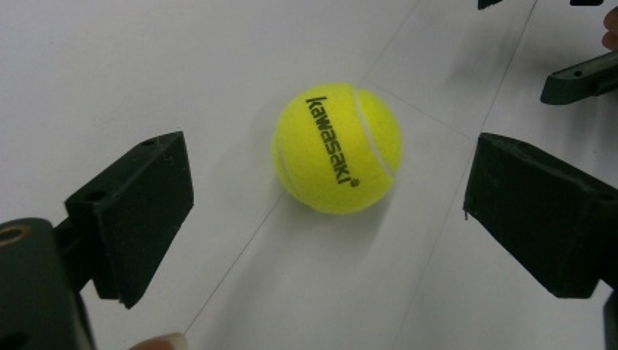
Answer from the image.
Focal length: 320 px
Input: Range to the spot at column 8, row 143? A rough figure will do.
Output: 18 cm
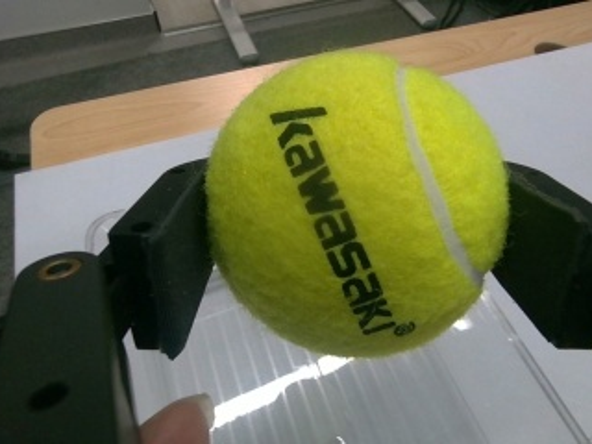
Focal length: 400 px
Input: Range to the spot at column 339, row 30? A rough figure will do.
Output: 181 cm
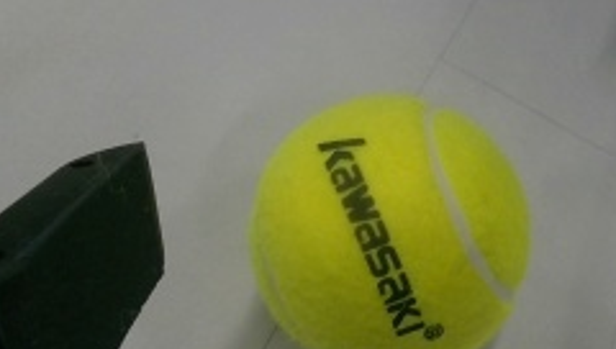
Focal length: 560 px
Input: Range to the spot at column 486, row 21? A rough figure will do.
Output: 21 cm
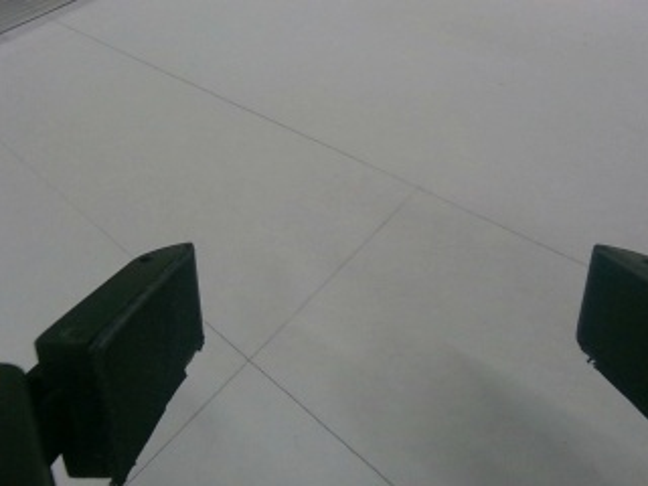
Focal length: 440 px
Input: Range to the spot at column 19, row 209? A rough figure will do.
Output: 20 cm
